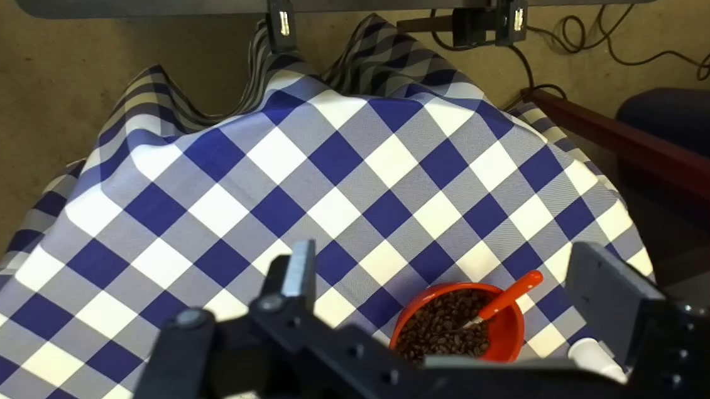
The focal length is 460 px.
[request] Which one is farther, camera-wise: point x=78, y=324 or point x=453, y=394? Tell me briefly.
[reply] Given point x=78, y=324 and point x=453, y=394, the farther one from the lens is point x=78, y=324.
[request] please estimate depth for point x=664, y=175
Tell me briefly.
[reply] Looking through the camera, point x=664, y=175 is about 89.5 cm away.
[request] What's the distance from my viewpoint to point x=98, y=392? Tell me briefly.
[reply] The camera sees point x=98, y=392 at a depth of 51.3 cm.
